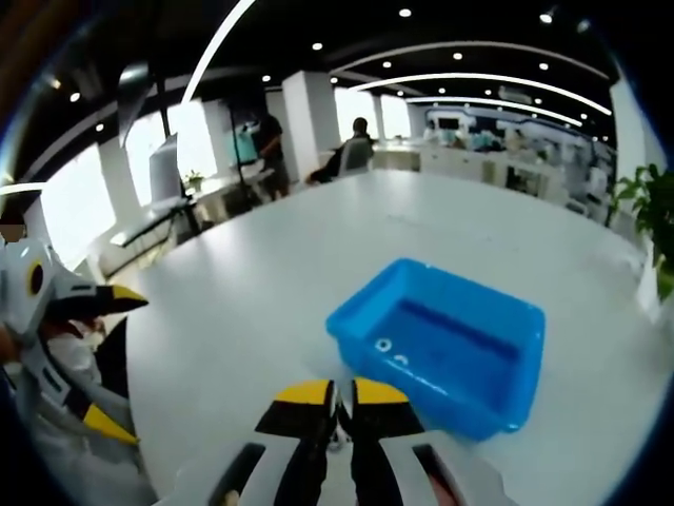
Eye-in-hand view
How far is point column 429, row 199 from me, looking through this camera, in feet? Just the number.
1.9
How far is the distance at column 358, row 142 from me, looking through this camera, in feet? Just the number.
5.2
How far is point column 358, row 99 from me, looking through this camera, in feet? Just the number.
13.6
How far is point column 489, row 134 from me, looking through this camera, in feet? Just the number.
11.3
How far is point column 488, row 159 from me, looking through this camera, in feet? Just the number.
6.2
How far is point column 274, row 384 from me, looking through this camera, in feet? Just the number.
0.6
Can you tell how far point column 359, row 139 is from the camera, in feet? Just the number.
5.2
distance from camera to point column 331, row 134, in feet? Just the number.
11.3
